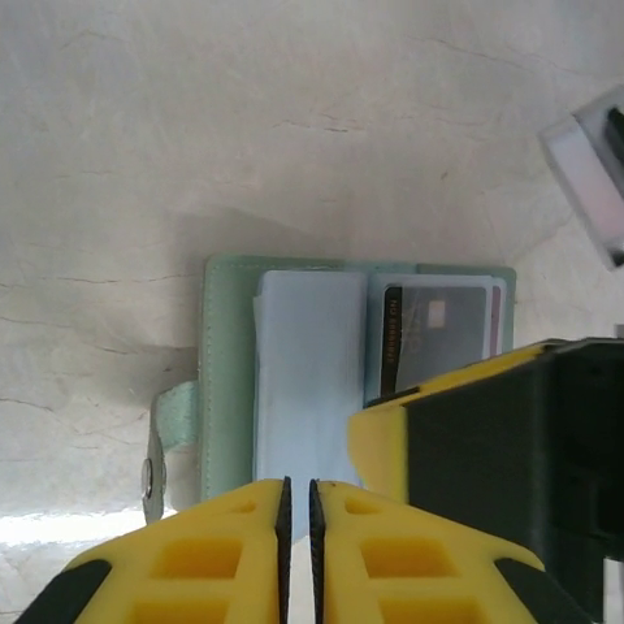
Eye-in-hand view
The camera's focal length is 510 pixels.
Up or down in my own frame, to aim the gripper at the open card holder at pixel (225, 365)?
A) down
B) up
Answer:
A
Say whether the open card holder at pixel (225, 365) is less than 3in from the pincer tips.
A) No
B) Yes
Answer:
A
